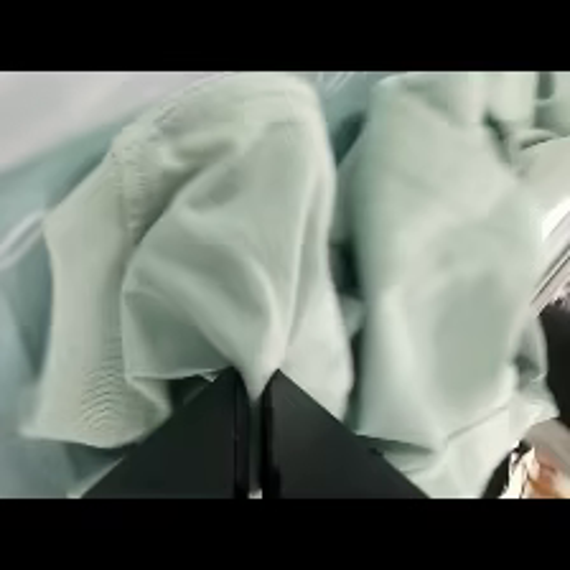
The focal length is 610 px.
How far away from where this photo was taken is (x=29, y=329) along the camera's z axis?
0.178 meters

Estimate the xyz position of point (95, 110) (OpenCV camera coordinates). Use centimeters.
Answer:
(-4.7, -5.1, 16.8)

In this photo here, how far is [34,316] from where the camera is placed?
0.178m

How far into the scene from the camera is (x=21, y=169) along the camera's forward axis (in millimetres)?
160

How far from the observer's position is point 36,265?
0.173 m

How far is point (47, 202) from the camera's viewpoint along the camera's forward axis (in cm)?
16.9

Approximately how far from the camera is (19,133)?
0.155 m

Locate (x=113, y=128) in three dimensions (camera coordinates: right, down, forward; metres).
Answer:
(-0.044, -0.048, 0.175)

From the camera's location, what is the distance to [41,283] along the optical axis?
17.6cm

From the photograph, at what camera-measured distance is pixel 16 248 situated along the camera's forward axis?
0.167m

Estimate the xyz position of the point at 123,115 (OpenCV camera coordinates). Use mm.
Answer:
(-41, -52, 176)

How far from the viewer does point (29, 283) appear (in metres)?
0.173
